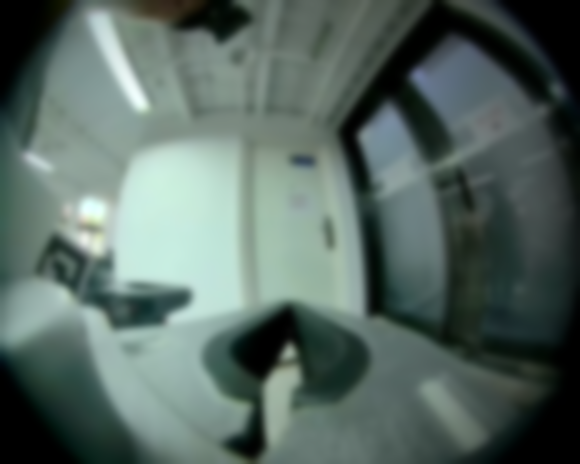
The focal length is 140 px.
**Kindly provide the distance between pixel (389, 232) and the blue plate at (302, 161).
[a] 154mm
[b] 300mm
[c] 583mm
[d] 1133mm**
d

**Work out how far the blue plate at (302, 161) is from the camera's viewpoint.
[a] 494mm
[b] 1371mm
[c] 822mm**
b

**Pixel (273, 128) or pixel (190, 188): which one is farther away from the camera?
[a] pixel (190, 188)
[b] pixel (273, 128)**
b

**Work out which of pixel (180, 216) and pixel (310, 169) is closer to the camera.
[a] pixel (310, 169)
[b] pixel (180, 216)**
b

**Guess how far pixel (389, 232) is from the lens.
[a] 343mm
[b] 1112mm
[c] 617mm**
b

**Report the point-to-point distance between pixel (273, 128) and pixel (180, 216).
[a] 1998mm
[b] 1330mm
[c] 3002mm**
b

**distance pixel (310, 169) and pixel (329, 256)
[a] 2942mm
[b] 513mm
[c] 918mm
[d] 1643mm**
c

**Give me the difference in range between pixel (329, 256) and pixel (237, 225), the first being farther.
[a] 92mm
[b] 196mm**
b

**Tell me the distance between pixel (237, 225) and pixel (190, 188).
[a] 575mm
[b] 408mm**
a

